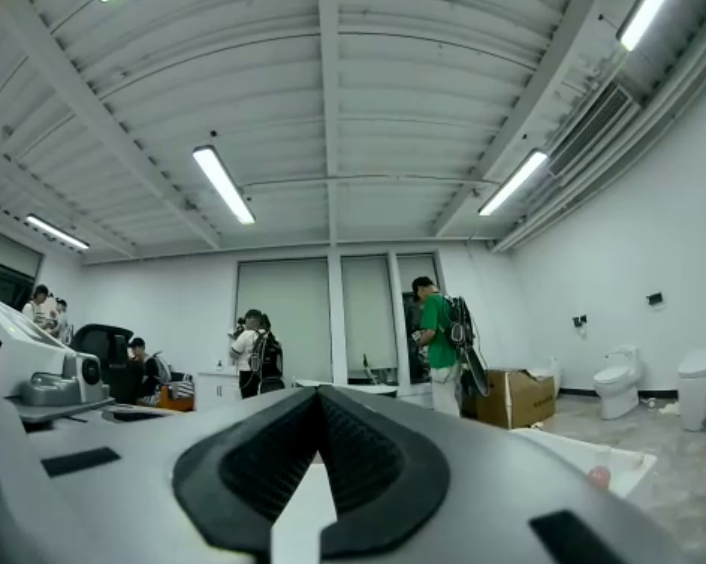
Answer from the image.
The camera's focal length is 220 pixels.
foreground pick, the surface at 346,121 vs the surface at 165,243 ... the surface at 346,121
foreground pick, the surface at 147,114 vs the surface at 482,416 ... the surface at 147,114
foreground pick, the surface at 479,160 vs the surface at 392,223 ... the surface at 479,160
